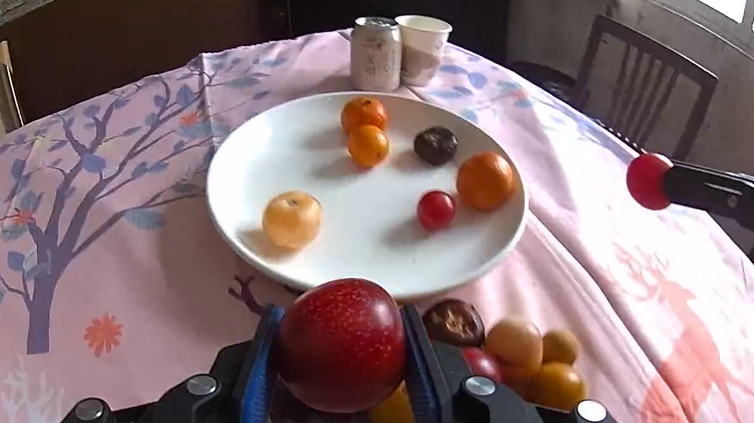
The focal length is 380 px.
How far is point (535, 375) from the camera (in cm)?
18.2
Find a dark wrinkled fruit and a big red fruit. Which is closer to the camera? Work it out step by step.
Dark wrinkled fruit: pixel (435, 144), depth ≈ 33.4 cm
Big red fruit: pixel (343, 342), depth ≈ 9.4 cm
Comparison: 9.4 < 33.4
Closer: big red fruit
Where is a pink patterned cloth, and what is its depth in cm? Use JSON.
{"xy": [82, 272], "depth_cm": 25.3}
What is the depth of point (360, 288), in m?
0.11
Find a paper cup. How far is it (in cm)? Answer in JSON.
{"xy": [425, 36], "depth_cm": 42.3}
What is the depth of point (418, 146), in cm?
34.1
